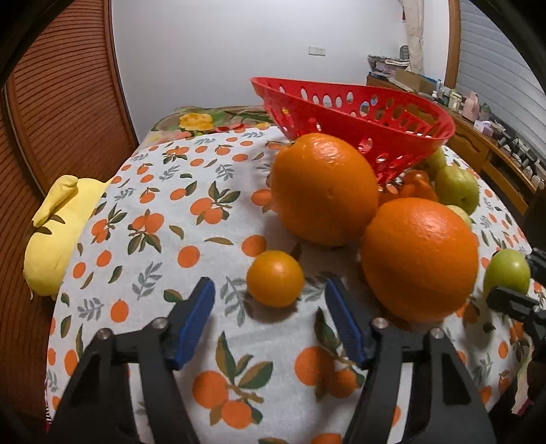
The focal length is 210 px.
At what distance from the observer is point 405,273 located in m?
0.090

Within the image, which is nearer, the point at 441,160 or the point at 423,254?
the point at 423,254

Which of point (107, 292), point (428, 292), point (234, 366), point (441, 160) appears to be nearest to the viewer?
point (428, 292)

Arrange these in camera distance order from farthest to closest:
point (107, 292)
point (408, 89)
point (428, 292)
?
point (408, 89) > point (107, 292) > point (428, 292)

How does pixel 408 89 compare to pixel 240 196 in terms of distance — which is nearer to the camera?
pixel 240 196

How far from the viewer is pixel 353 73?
164.0 cm

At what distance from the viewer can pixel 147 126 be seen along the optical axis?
1794 millimetres

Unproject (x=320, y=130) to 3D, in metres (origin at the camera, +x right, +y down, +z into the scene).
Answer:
(0.039, -0.076, 0.151)

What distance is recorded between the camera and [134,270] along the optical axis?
0.511ft

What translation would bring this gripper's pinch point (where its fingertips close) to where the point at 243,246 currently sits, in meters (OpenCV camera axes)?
(-0.022, -0.019, 0.042)

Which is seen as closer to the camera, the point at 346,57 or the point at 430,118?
the point at 430,118

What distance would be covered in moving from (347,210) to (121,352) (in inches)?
5.35

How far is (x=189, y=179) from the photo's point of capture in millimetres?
242

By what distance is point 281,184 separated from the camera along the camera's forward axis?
0.434 ft

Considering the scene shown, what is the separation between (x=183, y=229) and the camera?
186 millimetres

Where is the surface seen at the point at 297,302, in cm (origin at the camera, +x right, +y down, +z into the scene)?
(1.8, 5.2, 13.8)

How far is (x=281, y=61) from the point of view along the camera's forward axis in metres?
1.541

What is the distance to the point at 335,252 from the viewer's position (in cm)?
16.5

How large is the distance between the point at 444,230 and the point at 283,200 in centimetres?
10.2

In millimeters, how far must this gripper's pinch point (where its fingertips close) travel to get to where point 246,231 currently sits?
64

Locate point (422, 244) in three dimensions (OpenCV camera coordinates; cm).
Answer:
(7.7, 0.9, 8.6)

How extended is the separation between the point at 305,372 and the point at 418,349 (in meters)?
0.075

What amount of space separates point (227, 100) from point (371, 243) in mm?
2159

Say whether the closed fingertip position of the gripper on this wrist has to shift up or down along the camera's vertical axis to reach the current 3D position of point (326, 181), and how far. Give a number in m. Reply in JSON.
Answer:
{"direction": "up", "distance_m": 0.061}

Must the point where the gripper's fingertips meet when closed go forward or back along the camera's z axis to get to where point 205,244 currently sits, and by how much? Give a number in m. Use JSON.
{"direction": "forward", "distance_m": 0.044}

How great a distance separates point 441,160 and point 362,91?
175 mm

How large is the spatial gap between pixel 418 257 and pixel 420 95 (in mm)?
1825
